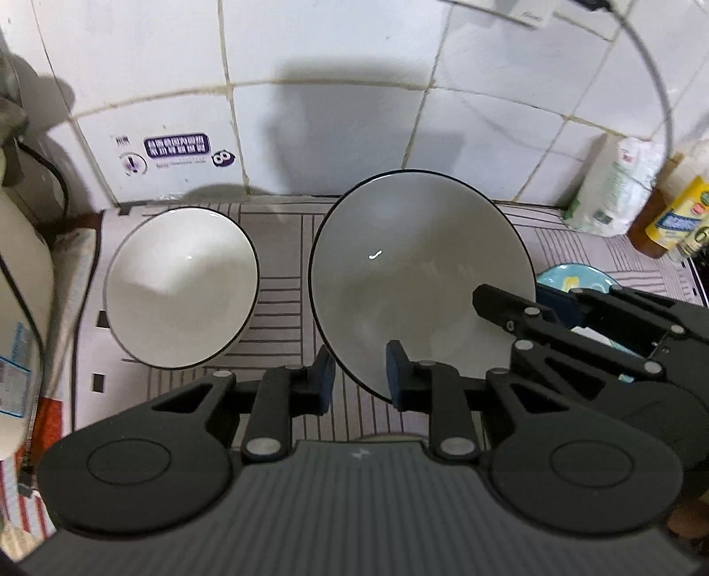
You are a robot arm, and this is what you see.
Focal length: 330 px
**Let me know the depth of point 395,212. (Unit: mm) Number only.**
166

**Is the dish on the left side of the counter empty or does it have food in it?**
The dish on the left is empty.

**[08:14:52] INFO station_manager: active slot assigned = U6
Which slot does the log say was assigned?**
Slot U6

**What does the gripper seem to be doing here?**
It seems to be picking up or placing a white dish with a dark rim on a kitchen counter.

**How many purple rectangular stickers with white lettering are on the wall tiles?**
There is one purple rectangular sticker with white lettering.

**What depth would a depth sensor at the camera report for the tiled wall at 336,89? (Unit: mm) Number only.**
217

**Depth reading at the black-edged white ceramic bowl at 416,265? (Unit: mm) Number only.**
176

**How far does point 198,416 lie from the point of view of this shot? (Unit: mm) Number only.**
67

